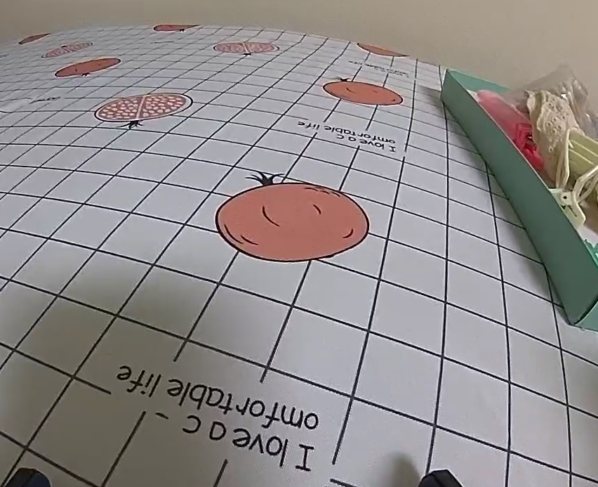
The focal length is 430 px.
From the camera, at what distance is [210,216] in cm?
19.2

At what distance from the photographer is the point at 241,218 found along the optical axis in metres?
0.19

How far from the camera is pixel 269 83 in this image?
1.179ft

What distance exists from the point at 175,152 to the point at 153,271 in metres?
0.10

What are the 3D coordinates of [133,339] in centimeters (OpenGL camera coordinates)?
(-5.5, -3.1, -13.3)

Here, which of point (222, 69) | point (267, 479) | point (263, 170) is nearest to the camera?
point (267, 479)

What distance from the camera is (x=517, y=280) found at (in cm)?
18.6

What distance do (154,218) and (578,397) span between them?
196 mm

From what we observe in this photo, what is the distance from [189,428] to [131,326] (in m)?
0.04

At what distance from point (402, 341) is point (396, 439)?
0.127ft

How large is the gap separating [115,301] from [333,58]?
1.322 feet

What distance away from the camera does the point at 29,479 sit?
74mm

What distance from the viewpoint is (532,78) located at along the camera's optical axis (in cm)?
52.6

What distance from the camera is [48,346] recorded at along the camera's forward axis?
0.413 ft

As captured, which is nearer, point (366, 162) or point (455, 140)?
point (366, 162)

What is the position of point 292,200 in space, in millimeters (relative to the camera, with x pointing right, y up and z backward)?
(-3, 21, -208)

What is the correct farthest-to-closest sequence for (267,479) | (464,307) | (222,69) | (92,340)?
1. (222,69)
2. (464,307)
3. (92,340)
4. (267,479)

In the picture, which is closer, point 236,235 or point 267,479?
point 267,479

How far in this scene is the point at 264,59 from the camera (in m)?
0.43

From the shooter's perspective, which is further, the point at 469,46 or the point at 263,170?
the point at 469,46

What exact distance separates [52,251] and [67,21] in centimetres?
75.8

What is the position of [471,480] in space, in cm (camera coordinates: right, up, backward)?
(5.4, -6.6, -10.7)

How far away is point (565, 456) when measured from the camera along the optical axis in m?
0.12
